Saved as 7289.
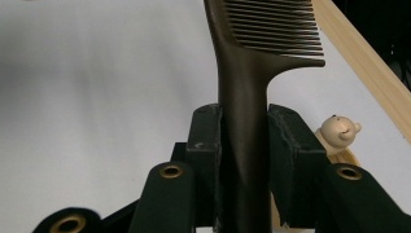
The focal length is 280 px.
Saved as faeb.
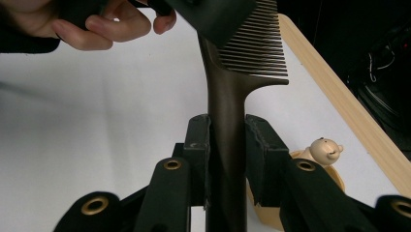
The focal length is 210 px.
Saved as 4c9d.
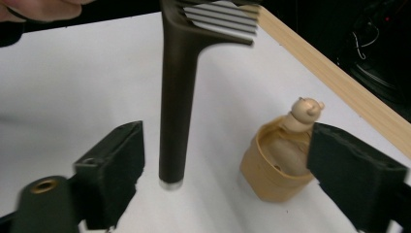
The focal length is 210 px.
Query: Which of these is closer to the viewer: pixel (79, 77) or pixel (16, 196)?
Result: Pixel (16, 196).
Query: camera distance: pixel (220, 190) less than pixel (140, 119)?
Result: Yes.
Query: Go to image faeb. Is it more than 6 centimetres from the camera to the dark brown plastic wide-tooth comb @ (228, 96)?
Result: Yes.
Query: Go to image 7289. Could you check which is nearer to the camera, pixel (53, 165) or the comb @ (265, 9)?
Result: The comb @ (265, 9).
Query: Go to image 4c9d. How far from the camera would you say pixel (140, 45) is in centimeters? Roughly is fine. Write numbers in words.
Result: Forty centimetres.
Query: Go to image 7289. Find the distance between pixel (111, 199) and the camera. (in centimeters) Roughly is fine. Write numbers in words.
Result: Twenty-six centimetres.
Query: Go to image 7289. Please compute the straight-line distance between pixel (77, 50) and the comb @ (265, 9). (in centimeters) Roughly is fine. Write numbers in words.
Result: Thirty-one centimetres.
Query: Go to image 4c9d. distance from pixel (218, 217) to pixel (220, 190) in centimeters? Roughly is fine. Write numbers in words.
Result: Three centimetres.
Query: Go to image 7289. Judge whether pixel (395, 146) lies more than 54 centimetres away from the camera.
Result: No.
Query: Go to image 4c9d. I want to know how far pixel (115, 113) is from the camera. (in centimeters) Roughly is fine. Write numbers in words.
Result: Thirty centimetres.
